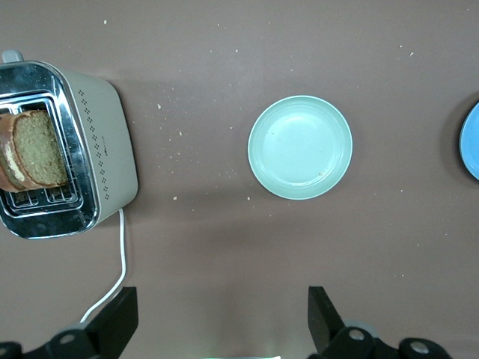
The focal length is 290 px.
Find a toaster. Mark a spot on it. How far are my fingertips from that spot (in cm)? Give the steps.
Where the fingertips would meet: pixel (223, 292), depth ≈ 16.4 cm
Toaster: pixel (82, 105), depth ≈ 41.5 cm
Ahead = object depth - fingertip depth = 41.5 - 16.4 = 25.1 cm
Right of the fingertips ≈ -21.9 cm
Down from the fingertips ≈ -17.4 cm
Straight-line distance = sqrt(ahead^2 + right^2 + down^2) = sqrt(25.1^2 + (-21.9)^2 + (-17.4)^2) = 37.6 cm
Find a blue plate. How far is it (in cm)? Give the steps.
Pixel: (300, 145)
Edges: (248, 147), (352, 147)
Size in the image = 352 - 248 = 104 px
Physical size ≈ 19.8 cm
Distance from the camera = focal length * physical size / size in the image = 290 * 19.8 / 104 = 55.2 cm
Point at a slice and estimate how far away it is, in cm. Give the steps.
Pixel: (32, 164)
Edges: (25, 112), (34, 188)
Size in the image = sqrt((34 - 25)^2 + (188 - 112)^2) = 77 px
Physical size ≈ 10.1 cm
Distance from the camera = focal length * physical size / size in the image = 290 * 10.1 / 77 = 38.0 cm
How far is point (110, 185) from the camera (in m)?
0.464
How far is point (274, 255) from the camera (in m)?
0.622
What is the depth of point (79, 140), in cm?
39.9
